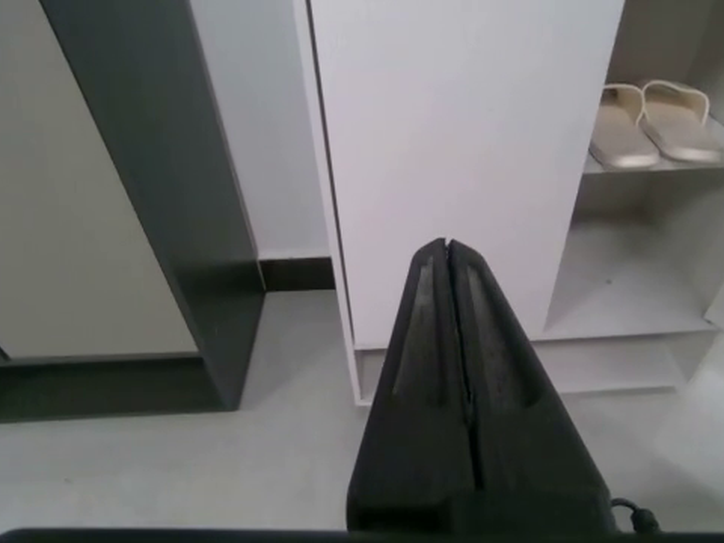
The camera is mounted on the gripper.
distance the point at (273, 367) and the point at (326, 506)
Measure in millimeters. Approx. 260 mm
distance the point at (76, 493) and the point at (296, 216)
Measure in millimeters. Approx. 516 mm
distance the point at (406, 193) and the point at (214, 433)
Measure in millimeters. Approx. 480 mm
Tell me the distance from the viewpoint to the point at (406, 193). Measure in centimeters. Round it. Approx. 52 cm
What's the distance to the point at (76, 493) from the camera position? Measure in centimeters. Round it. Approx. 70 cm
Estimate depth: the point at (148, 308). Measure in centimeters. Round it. Approx. 63 cm
